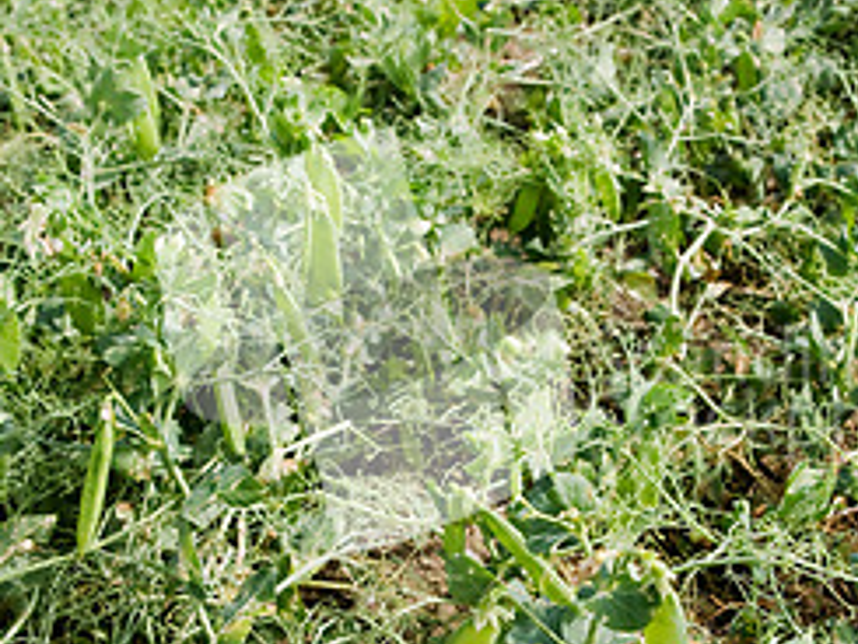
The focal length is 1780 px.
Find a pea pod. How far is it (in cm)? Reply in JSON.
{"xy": [323, 225], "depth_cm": 88.1}
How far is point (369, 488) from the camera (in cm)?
85.4
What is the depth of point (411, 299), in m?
0.925
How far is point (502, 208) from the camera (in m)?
1.012
